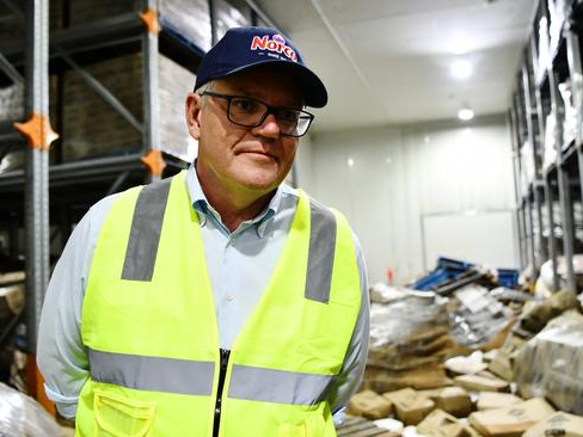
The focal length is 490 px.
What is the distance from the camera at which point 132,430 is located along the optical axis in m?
1.25

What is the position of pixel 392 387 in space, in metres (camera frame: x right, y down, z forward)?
(0.99, 1.65, 4.76)

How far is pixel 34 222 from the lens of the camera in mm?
3267

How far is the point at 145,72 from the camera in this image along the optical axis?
4567mm

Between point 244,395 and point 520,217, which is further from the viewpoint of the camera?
point 520,217

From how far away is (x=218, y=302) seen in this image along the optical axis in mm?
1407

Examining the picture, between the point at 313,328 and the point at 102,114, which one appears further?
the point at 102,114

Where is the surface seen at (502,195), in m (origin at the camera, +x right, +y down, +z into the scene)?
(6.56, -0.72, 15.13)

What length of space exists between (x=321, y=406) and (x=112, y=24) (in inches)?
173

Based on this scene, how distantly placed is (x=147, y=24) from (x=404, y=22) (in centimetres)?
598

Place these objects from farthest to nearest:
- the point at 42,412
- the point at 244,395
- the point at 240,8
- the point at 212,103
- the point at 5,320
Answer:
the point at 240,8 > the point at 5,320 > the point at 42,412 > the point at 212,103 > the point at 244,395

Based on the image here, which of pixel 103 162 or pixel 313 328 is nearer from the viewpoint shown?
pixel 313 328

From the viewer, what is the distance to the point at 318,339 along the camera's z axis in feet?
4.50

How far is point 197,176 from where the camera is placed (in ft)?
5.27

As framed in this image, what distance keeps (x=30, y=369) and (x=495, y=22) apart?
939cm

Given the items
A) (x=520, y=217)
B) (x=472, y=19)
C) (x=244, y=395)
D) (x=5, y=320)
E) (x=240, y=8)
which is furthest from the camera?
(x=520, y=217)

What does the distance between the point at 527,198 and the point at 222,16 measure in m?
8.47

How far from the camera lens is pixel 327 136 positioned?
55.3 feet

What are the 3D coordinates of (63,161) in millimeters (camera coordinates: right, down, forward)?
(-2394, -597, 5104)

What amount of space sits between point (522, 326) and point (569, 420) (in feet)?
8.77

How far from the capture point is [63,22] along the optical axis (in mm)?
5115

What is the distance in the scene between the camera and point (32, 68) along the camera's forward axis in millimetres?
3338

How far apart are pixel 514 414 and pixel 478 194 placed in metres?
12.7
